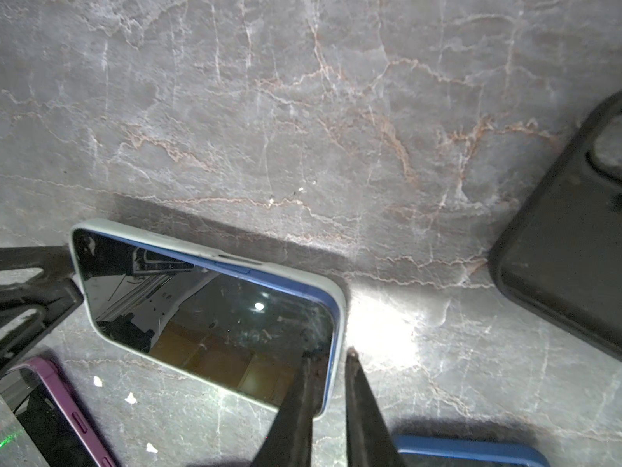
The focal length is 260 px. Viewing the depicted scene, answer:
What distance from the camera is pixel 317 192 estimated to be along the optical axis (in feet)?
0.38

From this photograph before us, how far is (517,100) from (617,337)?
90mm

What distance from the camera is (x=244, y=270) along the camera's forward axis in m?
0.12

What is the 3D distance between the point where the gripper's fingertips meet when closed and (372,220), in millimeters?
58

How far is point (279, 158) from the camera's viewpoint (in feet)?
0.38

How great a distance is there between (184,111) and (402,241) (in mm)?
114

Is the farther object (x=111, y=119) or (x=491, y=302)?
(x=111, y=119)

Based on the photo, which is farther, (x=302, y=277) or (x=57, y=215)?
(x=57, y=215)

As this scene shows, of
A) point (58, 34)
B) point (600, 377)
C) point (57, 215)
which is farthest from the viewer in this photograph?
point (57, 215)

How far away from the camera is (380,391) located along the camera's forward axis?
132mm

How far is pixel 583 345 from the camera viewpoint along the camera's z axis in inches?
3.85

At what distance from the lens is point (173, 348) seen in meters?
0.16

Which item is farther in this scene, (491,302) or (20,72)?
(20,72)

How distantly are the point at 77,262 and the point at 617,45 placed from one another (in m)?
0.24

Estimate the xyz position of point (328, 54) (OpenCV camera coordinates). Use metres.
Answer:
(0.007, -0.065, 0.099)

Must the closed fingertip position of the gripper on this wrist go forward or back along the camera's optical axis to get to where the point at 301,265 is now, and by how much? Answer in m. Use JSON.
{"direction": "forward", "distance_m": 0.032}

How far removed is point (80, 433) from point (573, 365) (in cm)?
31.1

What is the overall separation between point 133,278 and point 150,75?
0.317 feet

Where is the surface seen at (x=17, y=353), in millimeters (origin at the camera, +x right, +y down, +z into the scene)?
(-130, 50, 128)

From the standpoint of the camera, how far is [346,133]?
0.10m

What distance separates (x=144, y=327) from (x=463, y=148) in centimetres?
18.3

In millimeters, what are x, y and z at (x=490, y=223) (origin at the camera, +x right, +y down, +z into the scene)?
(69, -4, 97)

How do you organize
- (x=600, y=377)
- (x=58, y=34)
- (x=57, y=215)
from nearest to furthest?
(x=600, y=377)
(x=58, y=34)
(x=57, y=215)

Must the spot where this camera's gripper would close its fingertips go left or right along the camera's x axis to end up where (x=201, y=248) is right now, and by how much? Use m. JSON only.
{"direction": "left", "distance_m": 0.057}

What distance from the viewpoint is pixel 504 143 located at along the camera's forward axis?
8.9cm

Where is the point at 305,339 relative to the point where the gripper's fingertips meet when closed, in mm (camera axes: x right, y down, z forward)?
(-7, 1, 35)

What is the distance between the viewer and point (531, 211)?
0.09 meters
